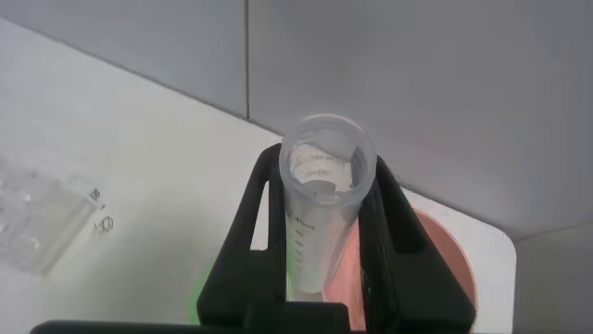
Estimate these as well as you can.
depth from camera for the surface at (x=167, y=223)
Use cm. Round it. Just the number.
34
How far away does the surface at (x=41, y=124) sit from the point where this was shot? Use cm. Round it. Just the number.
37
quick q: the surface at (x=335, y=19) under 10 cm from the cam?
no
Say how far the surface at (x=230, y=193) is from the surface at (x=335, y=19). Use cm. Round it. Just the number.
22
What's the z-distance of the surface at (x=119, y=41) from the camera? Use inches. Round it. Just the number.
15
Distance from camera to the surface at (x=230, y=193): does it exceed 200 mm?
yes
